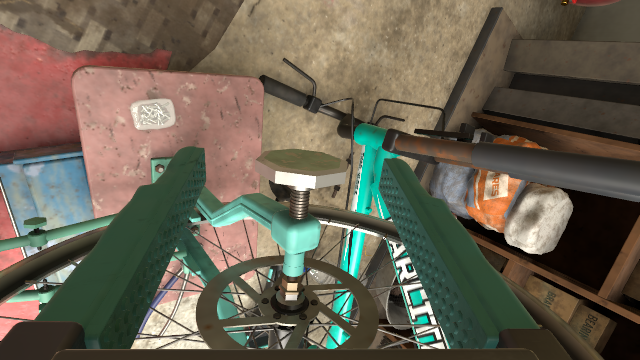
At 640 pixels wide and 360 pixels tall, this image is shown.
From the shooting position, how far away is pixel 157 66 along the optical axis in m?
0.634

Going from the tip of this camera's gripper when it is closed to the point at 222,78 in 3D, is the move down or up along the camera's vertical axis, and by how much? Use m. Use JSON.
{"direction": "up", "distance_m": 0.164}

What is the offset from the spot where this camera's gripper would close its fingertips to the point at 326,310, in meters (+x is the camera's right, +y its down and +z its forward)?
(0.017, 0.120, 0.151)

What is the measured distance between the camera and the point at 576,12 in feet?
4.678

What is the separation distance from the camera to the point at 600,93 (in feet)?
3.429

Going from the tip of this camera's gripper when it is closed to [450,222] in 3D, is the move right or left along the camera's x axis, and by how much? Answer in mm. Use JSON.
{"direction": "right", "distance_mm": 55}

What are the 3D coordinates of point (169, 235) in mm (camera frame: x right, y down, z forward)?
(-47, 17, 113)

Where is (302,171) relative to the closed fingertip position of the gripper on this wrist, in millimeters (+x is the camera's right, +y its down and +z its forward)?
(-1, -1, 84)

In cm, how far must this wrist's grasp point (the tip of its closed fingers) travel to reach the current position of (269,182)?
68.7

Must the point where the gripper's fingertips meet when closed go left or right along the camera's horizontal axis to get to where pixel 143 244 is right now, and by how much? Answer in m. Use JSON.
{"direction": "left", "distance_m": 0.036}

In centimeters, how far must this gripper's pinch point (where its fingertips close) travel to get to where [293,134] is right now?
68.7

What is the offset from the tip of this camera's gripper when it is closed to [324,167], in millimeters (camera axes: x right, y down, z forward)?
(15, -4, 104)

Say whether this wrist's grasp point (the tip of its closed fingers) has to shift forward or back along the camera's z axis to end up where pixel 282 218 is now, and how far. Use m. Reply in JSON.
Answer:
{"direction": "forward", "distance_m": 0.123}

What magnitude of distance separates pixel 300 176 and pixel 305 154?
0.179ft

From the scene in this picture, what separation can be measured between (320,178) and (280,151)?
0.060 meters

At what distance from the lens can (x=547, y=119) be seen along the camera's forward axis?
3.414 ft

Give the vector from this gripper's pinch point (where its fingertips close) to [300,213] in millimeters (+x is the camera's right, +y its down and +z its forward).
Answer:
(-4, 32, 120)

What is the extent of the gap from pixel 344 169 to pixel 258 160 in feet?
0.211

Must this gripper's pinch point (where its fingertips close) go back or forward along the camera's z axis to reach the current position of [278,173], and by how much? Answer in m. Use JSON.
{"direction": "forward", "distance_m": 0.082}

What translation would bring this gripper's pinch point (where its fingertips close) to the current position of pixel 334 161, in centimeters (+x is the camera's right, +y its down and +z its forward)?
(2.3, -1.0, 11.9)
